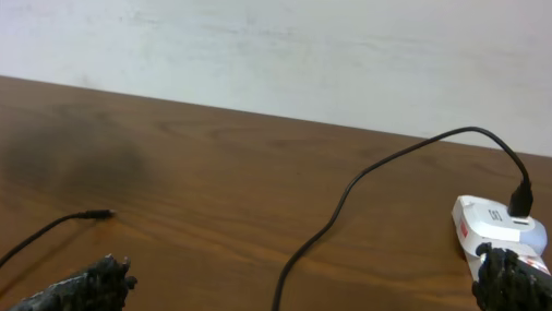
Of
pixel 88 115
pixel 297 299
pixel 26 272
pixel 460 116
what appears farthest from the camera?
pixel 88 115

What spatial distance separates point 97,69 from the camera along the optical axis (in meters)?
0.68

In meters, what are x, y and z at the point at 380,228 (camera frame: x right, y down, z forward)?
(0.112, 0.078, 0.373)

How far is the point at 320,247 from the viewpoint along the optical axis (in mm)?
349

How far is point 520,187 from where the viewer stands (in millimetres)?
300

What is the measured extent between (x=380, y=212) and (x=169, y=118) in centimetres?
38.7

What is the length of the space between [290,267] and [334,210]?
102mm

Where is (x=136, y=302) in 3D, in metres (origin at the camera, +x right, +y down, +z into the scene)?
(-0.113, 0.120, 0.291)

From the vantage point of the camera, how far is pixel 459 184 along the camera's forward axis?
0.45 metres

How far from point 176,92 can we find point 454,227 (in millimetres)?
509

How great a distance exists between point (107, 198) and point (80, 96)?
36.8cm

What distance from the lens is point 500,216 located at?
31.3 cm

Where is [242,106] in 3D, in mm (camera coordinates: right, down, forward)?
(-58, -87, 637)

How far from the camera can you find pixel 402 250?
13.59 inches

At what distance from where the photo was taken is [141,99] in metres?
0.67

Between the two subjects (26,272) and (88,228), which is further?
(88,228)

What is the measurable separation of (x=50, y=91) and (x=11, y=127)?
166 millimetres

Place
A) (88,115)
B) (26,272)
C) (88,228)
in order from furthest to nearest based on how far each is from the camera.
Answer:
(88,115) > (88,228) > (26,272)

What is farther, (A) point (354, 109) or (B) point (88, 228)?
(A) point (354, 109)

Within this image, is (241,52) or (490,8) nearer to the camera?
(490,8)

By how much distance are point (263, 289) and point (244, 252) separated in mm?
48

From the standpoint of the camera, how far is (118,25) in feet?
2.05

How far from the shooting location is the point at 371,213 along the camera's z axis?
39.6 centimetres
